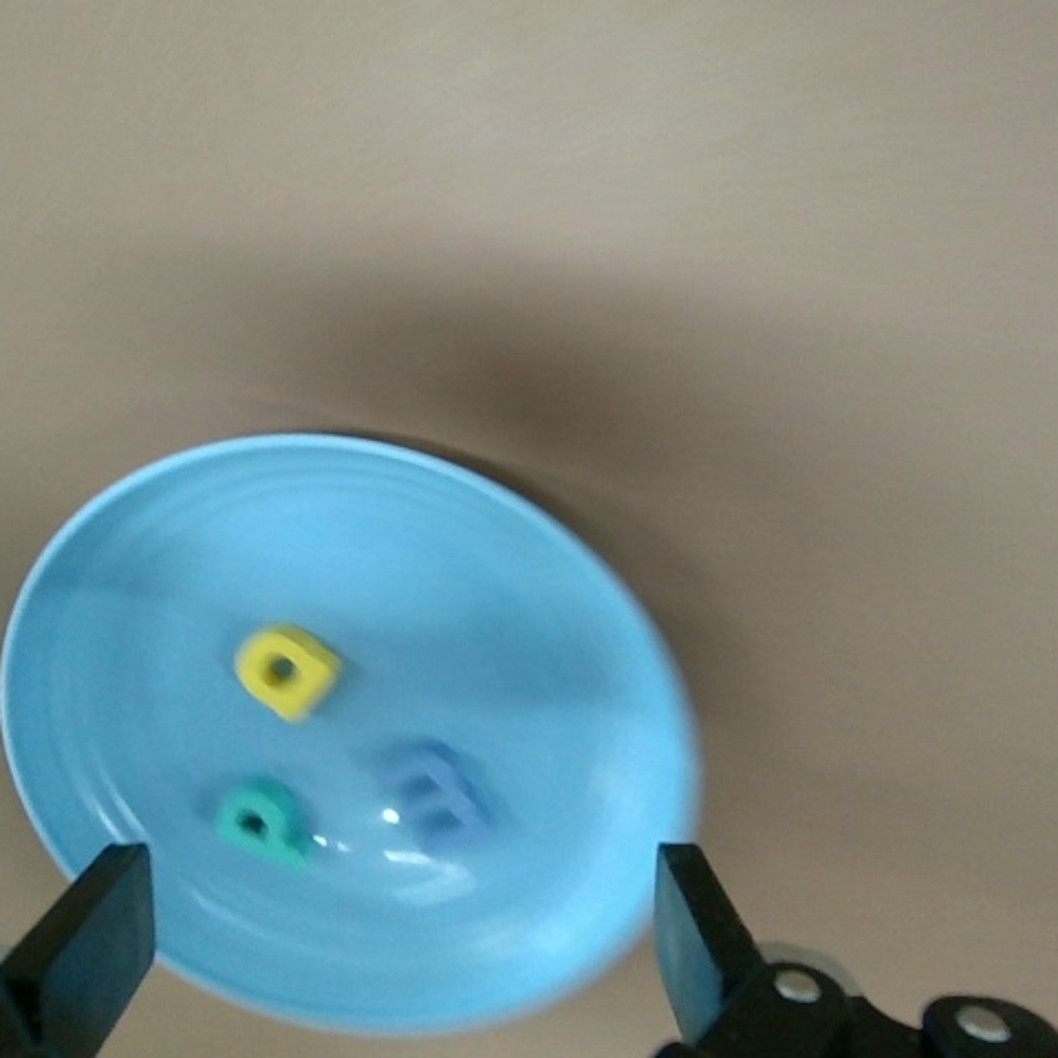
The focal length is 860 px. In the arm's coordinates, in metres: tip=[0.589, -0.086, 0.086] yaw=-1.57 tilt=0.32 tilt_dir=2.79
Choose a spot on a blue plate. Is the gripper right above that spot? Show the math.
Blue plate: pixel (486, 781)
Where the gripper would land: (459, 637)
Error right in the picture ≈ 0.007 m
Error up in the picture ≈ -0.049 m
Picture right, in the arm's axes = (cos(yaw), sin(yaw)) = (cos(-1.57), sin(-1.57)) = (0.001, -1.000)
Picture up, in the arm's axes = (-sin(yaw), cos(yaw)) = (1.000, 0.001)
Move = error right · picture right + error up · picture up = 0.007 · (0.001, -1.000) + (-0.049) · (1.000, 0.001) = (-0.049, -0.007) m
Target = tip + move = (0.589, -0.086) + (-0.049, -0.007) = (0.540, -0.093) m
Distance to move = √((-0.049)² + (-0.007)²) = 0.049 m
Lined up (within 0.02 m)? 0.049 ≥ 0.02, so no
